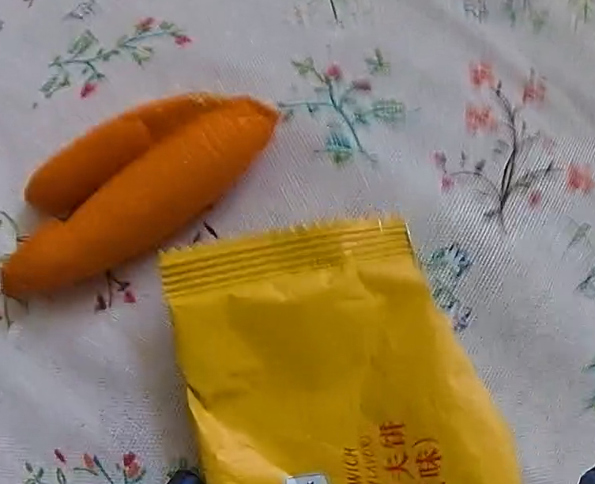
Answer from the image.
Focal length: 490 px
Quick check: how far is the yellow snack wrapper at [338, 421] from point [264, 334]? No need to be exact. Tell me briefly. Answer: 25 millimeters or so.
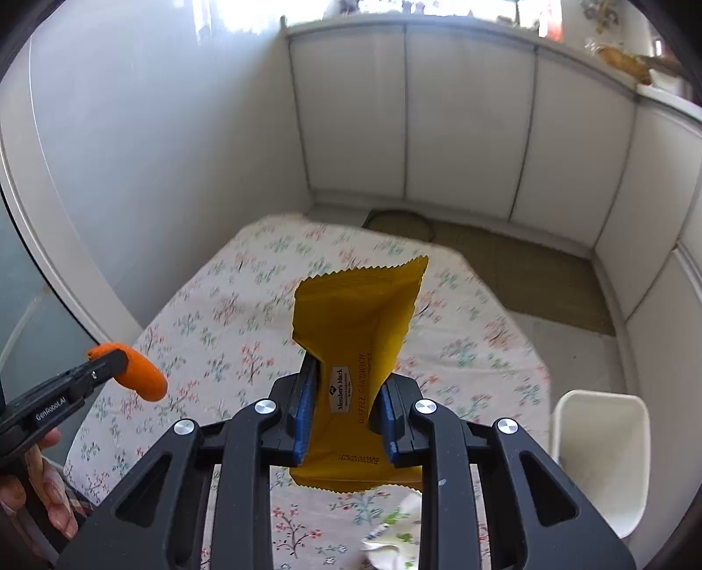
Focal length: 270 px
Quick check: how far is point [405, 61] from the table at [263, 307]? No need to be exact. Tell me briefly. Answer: 800 millimeters or so.
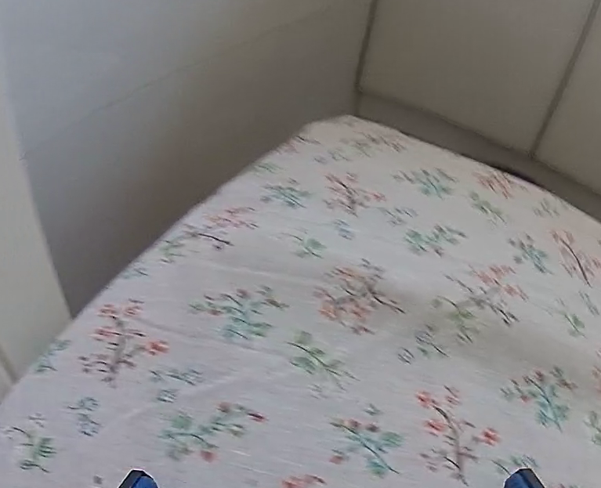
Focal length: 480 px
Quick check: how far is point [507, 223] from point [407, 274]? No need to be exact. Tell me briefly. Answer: 124 millimeters or so.
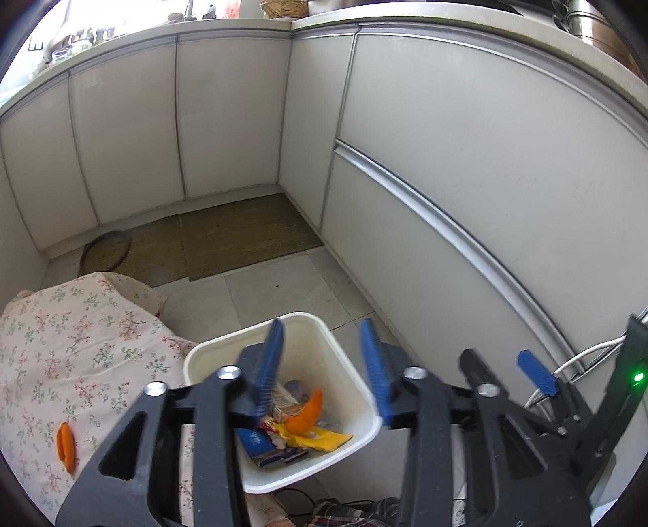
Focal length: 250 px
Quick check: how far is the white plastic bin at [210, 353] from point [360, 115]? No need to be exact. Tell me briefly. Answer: 553 millimeters or so.
